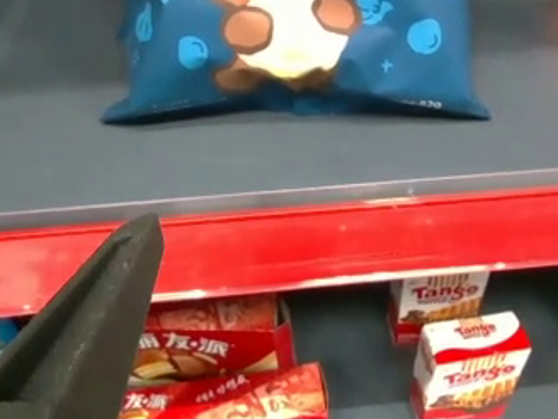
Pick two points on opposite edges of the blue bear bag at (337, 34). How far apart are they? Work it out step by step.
Real size ≈ 18.2 cm
Endpoints: (121, 34), (468, 34)
Size in the image = 468 - 121 = 347 px
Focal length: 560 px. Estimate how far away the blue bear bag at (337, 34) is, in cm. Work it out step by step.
Distance from the camera = focal length × real size / size in the image = 560 × 18.2 / 347 = 29.4 cm
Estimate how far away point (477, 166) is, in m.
0.275
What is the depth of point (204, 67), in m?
0.281
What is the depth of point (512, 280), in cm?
74.5
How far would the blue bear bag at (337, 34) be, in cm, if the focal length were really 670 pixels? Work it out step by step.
Distance from the camera = focal length × real size / size in the image = 670 × 18.2 / 347 = 35.1 cm
